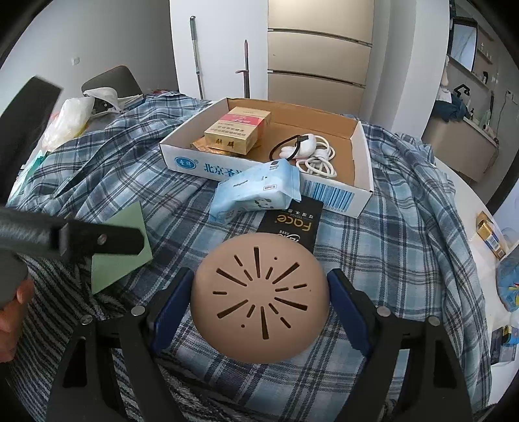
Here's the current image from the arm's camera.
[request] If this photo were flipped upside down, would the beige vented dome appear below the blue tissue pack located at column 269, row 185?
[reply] no
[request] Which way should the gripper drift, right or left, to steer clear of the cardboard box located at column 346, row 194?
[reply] left
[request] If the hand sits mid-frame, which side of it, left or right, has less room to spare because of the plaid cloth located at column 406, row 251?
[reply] right
